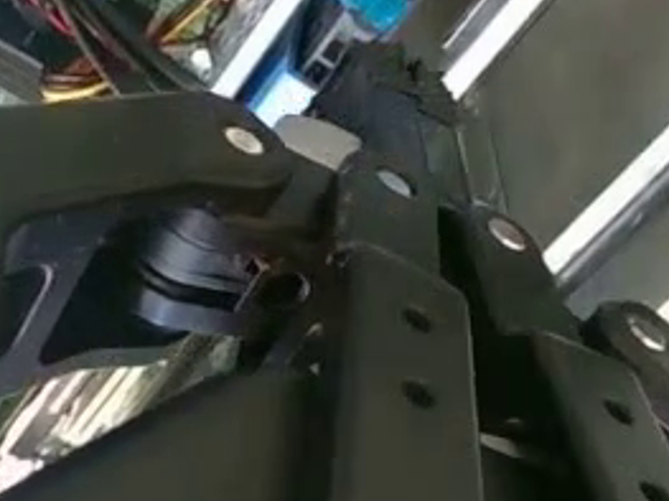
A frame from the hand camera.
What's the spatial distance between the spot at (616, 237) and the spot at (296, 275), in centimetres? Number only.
13
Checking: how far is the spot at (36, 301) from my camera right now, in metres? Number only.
0.10
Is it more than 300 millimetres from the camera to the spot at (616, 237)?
No
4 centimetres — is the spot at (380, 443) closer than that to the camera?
No
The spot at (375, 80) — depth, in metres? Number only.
0.15
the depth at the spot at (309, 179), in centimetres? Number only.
13
